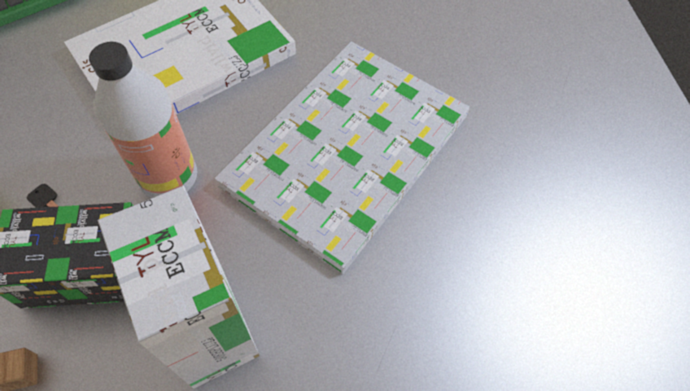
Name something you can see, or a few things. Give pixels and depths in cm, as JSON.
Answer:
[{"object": "book", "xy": [192, 45], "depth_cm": 65.6}, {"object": "box", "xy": [57, 256], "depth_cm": 47.7}]

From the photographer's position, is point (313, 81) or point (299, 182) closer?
point (299, 182)

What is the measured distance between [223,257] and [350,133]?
0.19 metres

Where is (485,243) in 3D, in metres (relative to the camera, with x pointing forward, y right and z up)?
(0.561, 0.142, -0.048)

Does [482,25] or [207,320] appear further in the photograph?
[482,25]

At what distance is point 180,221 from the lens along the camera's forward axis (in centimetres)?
38.8

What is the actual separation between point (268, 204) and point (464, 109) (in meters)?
0.24

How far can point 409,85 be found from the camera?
637 mm

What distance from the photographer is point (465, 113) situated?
62.2 centimetres

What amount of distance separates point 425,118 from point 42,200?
413 mm

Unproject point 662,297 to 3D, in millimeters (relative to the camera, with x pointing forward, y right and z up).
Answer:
(537, 308, -99)

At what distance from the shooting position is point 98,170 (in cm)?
59.4

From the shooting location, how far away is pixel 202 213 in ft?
1.88

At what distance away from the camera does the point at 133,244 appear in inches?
14.90

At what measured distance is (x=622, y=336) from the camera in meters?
0.52

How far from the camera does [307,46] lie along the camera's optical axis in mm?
687

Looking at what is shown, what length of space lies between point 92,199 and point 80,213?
85mm

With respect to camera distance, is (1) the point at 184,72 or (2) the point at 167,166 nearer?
(2) the point at 167,166
